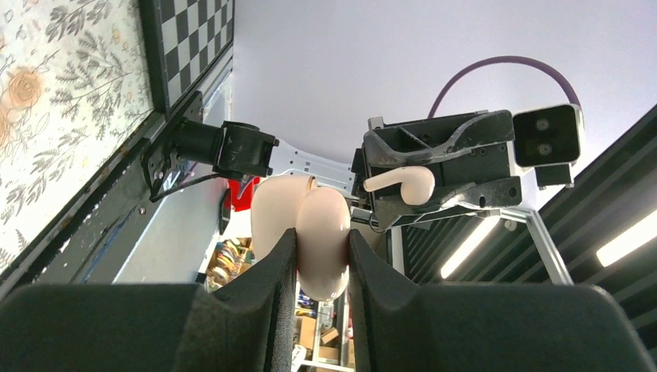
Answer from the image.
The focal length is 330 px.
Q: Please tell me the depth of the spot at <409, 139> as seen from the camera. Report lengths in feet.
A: 0.7 feet
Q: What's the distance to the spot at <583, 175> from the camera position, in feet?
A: 7.5 feet
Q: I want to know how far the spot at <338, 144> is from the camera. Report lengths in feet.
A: 2.9 feet
